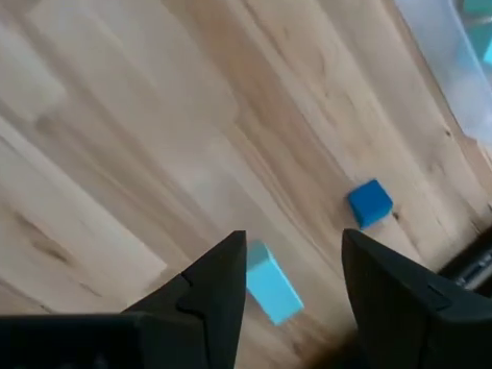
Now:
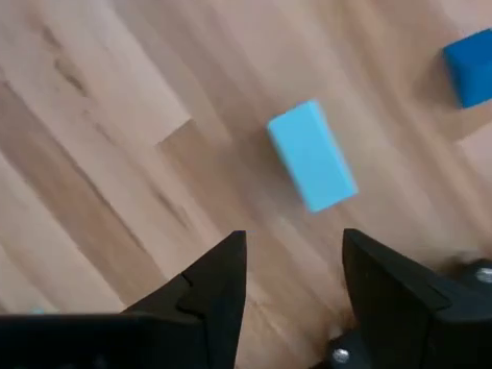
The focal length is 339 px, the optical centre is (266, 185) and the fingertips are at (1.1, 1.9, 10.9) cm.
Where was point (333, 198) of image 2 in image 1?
[287, 312]
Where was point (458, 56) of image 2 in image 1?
[355, 198]
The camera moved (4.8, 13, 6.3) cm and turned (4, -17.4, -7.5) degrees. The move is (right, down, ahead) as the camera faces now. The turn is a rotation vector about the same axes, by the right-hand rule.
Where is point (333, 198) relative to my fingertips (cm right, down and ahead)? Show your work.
In image 1: (287, 312)
Lens distortion: small
With the camera's turn undone = (287, 312) rotated by (-4, 17.4, 7.5) degrees = (377, 358)
Disparity in y = 358 − 198 = 160 px
Pixels from centre = 358 − 185 = 173 px
Depth = (focal length × move down − pixels from centre × move ahead) ÷ disparity = (339 × 13 − 173 × 6.3) ÷ 160 = (4407 − 1089.9) ÷ 160 = 3317.1 ÷ 160 = 20.7 cm
Right of the camera = (x − centre x) × depth ÷ focal length = (333 − 266) × 20.7 ÷ 339 = 4.1 cm
Down from the camera = (y − centre y) × depth ÷ focal length = (198 − 185) × 20.7 ÷ 339 = 0.8 cm
From the fingertips = (right, down, depth) − fingertips = (4.1, 0.8, 20.7) − (1.1, 1.9, 10.9) = (3.0, -1.1, 9.8) cm
Would the fingertips close on that exact spot? no
